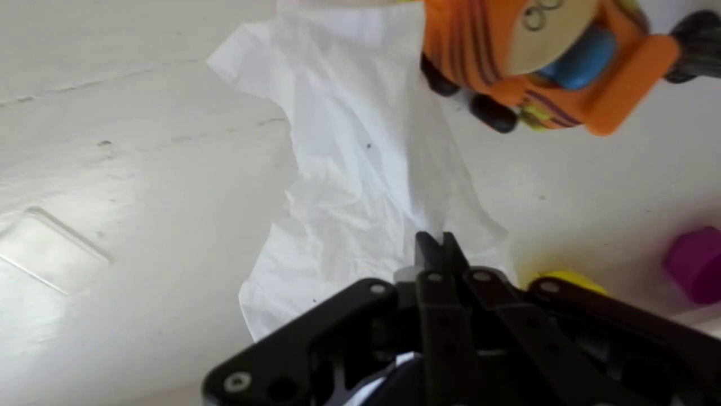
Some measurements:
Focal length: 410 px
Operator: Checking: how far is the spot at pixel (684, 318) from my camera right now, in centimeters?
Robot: 39.0 cm
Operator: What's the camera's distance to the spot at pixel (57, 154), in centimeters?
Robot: 21.5 cm
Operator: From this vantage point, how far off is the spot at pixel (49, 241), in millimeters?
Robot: 239 mm
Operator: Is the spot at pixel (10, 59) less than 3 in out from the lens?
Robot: No
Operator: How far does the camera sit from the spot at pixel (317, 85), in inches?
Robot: 7.4 in
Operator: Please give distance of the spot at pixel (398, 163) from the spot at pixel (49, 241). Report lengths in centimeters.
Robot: 21.1 cm
